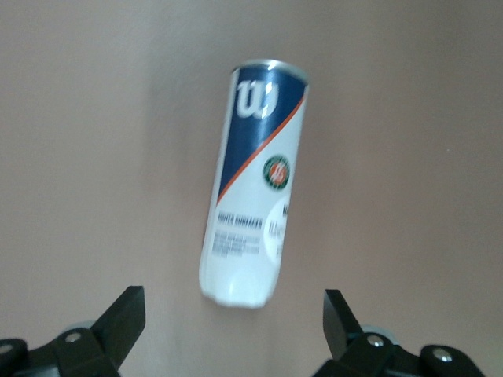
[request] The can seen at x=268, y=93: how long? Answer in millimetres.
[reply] Roughly 214 mm at its longest.
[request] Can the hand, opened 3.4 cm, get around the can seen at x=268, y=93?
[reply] No.
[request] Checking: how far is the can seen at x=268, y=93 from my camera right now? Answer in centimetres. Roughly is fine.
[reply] About 26 cm.
